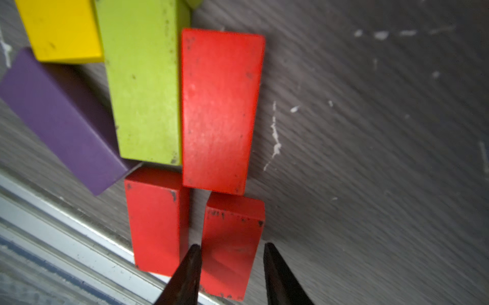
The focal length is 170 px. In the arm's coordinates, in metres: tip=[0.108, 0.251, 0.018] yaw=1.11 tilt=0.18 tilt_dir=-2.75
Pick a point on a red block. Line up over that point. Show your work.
Red block: pixel (232, 222)
Going straight down, the gripper lands at: (237, 251)
Error right in the image ≈ -0.002 m
Error up in the image ≈ 0.021 m
Image right, in the arm's axes = (cos(yaw), sin(yaw)) = (cos(1.11), sin(1.11)) = (0.445, 0.896)
Image up, in the arm's axes = (-sin(yaw), cos(yaw)) = (-0.896, 0.445)
Move = error right × image right + error up × image up = -0.002 × (0.445, 0.896) + 0.021 × (-0.896, 0.445) = (-0.020, 0.008) m
New position = tip + move = (0.108, 0.251) + (-0.020, 0.008) = (0.088, 0.259) m
Distance to move = √((-0.020)² + 0.008²) = 0.022 m
Lined up before the move (within 0.02 m)? 0.022 ≥ 0.02, so no
